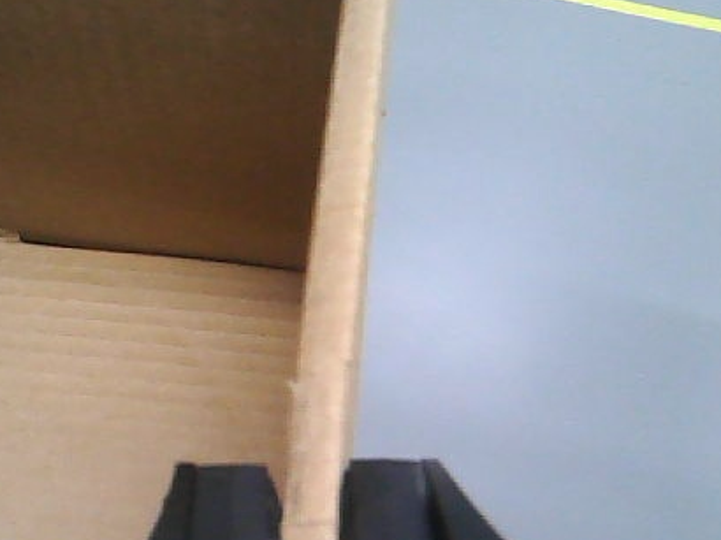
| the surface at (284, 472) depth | 29.2 cm |
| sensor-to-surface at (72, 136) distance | 27.3 cm |
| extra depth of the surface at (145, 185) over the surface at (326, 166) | 17.6 cm |
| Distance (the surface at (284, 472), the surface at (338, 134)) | 19.7 cm |
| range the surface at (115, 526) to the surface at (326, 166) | 20.8 cm |
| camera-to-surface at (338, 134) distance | 11.7 cm |
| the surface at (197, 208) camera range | 30.1 cm |
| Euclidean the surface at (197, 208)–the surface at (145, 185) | 2.0 cm |
